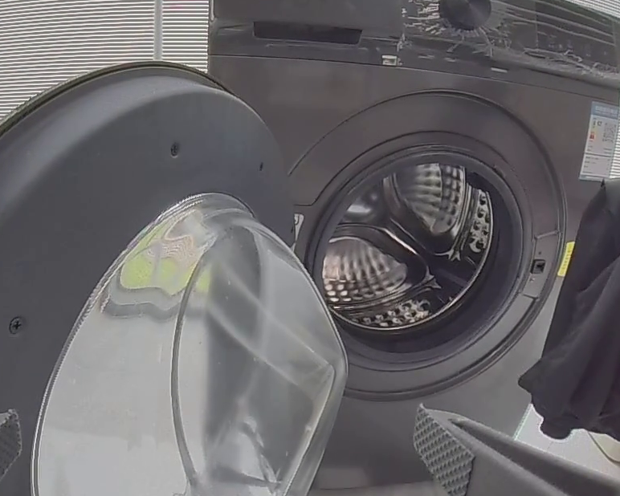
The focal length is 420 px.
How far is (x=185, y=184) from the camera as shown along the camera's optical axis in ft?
0.799

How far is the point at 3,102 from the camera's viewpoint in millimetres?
926

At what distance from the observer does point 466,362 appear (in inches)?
25.91

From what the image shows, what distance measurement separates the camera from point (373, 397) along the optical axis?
0.646 metres

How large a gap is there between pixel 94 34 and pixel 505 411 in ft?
4.156

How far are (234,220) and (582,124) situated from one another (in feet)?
1.708

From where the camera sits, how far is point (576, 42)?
0.486m

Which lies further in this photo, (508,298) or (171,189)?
(508,298)

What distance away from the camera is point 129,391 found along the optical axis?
8.64 inches

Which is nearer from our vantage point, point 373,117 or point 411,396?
point 373,117

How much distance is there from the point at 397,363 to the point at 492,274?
7.86 inches

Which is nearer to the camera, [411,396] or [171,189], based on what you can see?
[171,189]

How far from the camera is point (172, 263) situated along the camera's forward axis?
0.240 meters

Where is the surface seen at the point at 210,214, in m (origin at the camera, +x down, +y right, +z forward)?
(-0.022, -0.066, 0.274)

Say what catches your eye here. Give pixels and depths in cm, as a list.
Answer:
- open door (83,315): 18.1 cm

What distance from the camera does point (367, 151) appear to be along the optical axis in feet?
1.650

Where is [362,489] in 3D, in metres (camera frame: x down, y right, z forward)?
(0.455, 0.115, 0.750)

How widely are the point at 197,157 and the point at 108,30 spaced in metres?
0.955
